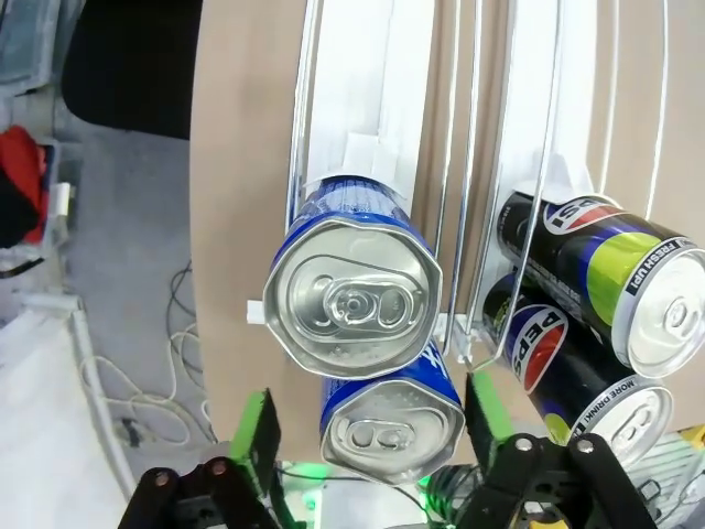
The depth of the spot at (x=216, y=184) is 0.23m.
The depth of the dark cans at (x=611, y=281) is 0.13m.
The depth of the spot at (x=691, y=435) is 0.49m.
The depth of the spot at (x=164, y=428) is 1.41m.
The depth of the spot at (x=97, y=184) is 1.07m.
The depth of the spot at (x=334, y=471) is 0.48m.
